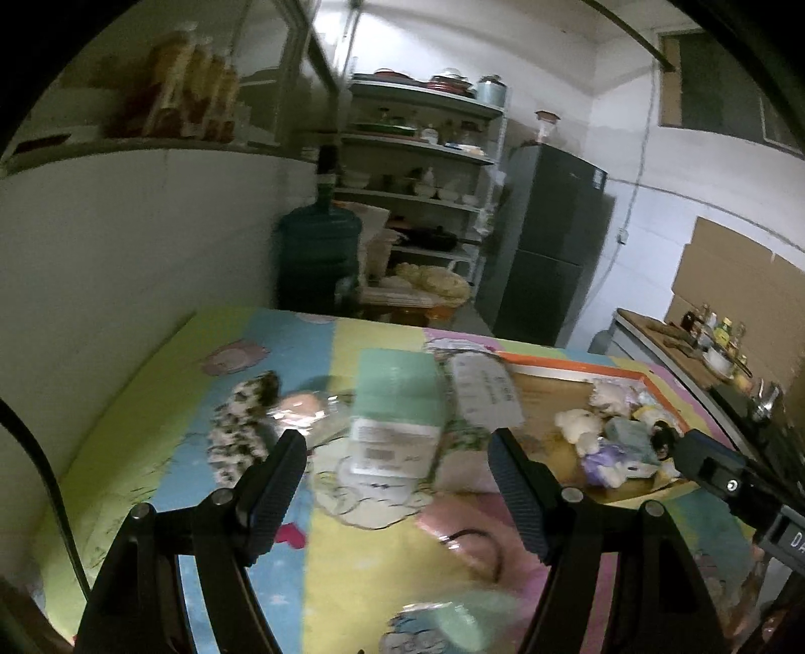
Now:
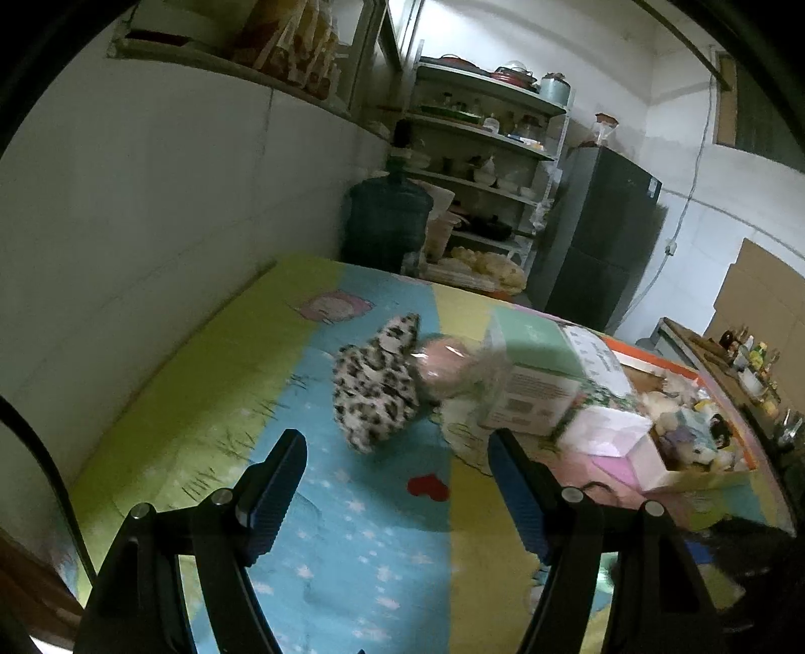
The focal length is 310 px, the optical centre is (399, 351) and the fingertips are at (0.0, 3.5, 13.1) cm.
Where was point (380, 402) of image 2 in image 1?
[235, 460]
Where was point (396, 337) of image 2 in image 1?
[241, 401]
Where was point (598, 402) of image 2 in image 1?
[466, 445]
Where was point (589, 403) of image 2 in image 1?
[456, 447]
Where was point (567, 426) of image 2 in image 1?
[439, 470]
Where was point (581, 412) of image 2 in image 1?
[448, 457]
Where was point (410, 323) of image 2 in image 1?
[255, 385]
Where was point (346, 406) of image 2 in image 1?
[214, 463]
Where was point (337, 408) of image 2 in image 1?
[210, 465]
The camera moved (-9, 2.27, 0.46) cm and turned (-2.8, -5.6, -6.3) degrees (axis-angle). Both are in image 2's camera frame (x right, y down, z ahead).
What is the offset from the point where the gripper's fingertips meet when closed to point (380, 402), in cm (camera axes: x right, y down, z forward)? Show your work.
Same point in image 1: (235, 460)
Lens distortion: too large to triangulate
Depth by eye ≈ 19.0 cm
Right of the camera = (x - centre x) * depth / focal length = (380 - 399) * 19.0 / 310 = -1.2 cm
Down from the camera = (y - centre y) * depth / focal length = (402 - 351) * 19.0 / 310 = 3.1 cm
From the fingertips = (right, down, depth) - fingertips = (-1.2, 3.1, 19.0) - (0.0, 3.5, 13.1) = (-1.2, -0.4, 5.9) cm
Would closing now pinch that exact spot? no
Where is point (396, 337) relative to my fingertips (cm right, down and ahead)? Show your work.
Same point in image 1: (241, 401)
Lens distortion: too large to triangulate
Depth by eye ≈ 19.9 cm
Right of the camera = (x - centre x) * depth / focal length = (396 - 399) * 19.9 / 310 = -0.2 cm
Down from the camera = (y - centre y) * depth / focal length = (337 - 351) * 19.9 / 310 = -0.9 cm
From the fingertips = (right, down, depth) - fingertips = (-0.2, -0.9, 19.9) - (0.0, 3.5, 13.1) = (-0.2, -4.4, 6.8) cm
Would closing now pinch that exact spot? no
